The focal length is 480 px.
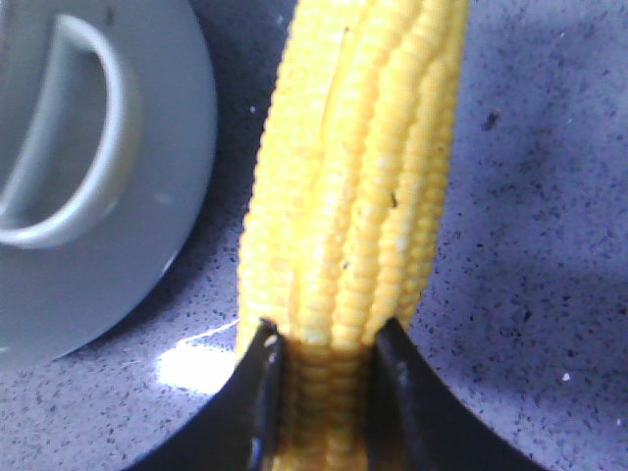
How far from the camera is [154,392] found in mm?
244

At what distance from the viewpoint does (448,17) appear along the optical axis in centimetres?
10.2

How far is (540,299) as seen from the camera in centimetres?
20.1

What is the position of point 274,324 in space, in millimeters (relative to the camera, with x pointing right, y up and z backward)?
(-9, -21, -103)

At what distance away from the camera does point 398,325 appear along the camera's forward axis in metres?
0.098

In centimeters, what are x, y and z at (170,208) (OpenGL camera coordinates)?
(-6.4, 0.7, -20.8)

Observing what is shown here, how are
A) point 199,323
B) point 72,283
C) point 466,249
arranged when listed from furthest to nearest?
point 199,323
point 466,249
point 72,283

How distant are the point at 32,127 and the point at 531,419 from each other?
20.7cm

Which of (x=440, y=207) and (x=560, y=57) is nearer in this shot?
(x=440, y=207)

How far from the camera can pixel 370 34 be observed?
0.321ft

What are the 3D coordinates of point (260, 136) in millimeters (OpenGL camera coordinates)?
(-30, 46, -248)

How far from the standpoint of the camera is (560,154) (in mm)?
207

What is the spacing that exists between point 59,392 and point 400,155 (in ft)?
0.808

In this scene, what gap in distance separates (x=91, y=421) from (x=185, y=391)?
5.7 centimetres

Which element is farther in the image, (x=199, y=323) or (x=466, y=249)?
(x=199, y=323)

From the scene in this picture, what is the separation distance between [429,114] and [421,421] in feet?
0.198

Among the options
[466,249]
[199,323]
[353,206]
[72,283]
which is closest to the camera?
[353,206]

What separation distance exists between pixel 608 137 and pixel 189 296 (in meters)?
0.205

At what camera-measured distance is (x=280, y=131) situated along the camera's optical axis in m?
0.106

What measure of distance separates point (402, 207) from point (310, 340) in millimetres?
33

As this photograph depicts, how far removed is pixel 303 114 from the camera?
0.102 m

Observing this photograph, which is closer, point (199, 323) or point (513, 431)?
point (513, 431)

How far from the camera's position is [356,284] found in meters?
0.098
